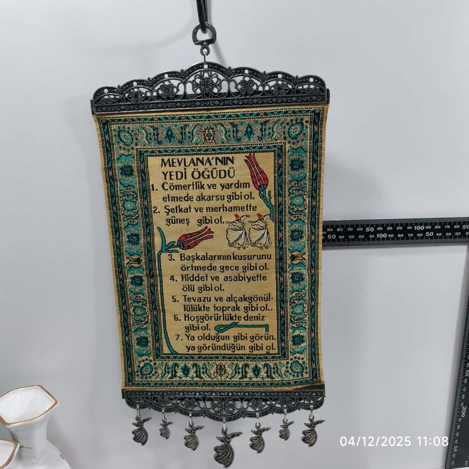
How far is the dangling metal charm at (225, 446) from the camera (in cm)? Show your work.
Edge pixels: (226, 421), (214, 459)
Actual size ~ 3.7 cm
Size in the image = sqrt((226 - 214)**2 + (459 - 421)**2) = 40 px
Focal length ~ 420 px
Depth = focal length * actual size / size in the image = 420 * 3.7 / 40 = 38.9 cm
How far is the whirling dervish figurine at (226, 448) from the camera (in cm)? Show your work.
Edge pixels: (226, 422), (214, 459)
Actual size ~ 3.7 cm
Size in the image = sqrt((226 - 214)**2 + (459 - 422)**2) = 39 px
Depth = focal length * actual size / size in the image = 420 * 3.7 / 39 = 39.8 cm
